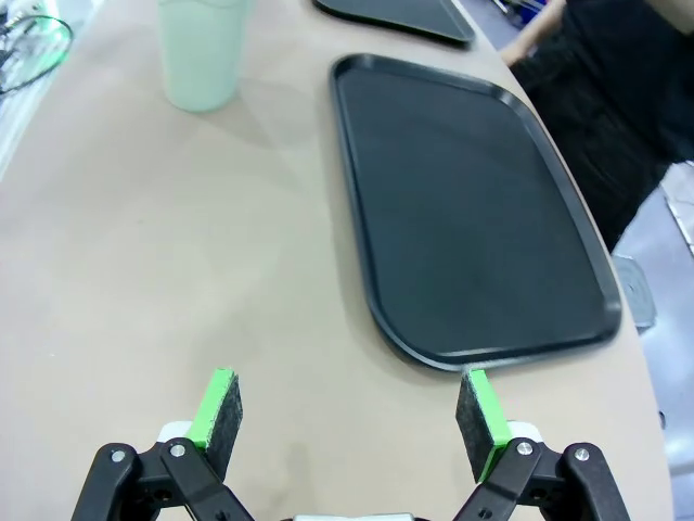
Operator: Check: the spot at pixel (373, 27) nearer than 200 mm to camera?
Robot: no
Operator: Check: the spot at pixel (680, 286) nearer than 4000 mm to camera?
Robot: yes
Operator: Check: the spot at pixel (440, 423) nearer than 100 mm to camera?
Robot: no
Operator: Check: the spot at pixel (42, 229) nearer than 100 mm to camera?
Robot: no
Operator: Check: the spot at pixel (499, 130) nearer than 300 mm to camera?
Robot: no
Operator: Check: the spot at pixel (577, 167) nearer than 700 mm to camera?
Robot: yes
